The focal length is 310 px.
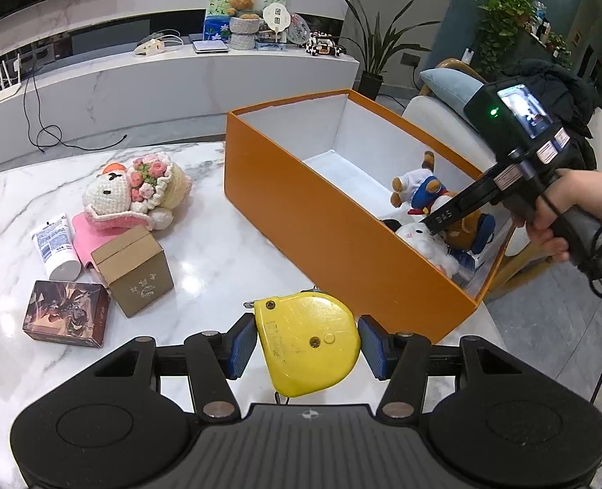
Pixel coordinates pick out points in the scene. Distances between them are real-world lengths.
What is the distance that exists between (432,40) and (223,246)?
7.088 ft

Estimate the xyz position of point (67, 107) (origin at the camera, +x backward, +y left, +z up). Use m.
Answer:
(-0.895, 0.983, 0.573)

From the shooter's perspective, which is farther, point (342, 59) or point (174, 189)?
point (342, 59)

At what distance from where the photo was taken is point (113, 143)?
104.0 centimetres

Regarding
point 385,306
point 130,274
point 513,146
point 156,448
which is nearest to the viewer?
point 156,448

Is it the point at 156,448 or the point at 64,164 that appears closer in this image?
the point at 156,448

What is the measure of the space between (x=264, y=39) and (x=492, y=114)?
1367 mm

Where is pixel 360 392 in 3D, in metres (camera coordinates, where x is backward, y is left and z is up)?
(-0.233, -0.050, -0.125)

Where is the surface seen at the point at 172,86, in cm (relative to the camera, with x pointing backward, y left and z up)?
(-108.4, 54.9, 66.9)

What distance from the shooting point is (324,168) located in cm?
43.4

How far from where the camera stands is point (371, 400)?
0.229 m

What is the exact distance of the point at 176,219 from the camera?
12.69 inches

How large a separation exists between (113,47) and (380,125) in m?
1.397

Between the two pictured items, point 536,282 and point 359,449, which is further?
point 536,282

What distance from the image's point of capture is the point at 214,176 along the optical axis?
1.254ft

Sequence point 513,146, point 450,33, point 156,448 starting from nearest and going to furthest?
point 156,448
point 513,146
point 450,33

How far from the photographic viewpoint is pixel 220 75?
3.749 ft

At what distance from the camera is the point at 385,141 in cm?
40.2

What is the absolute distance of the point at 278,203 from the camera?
28.5 centimetres

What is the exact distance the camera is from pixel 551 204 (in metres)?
0.163

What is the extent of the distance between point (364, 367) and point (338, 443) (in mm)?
218

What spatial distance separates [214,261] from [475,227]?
0.845ft

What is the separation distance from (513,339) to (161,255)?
1030 mm
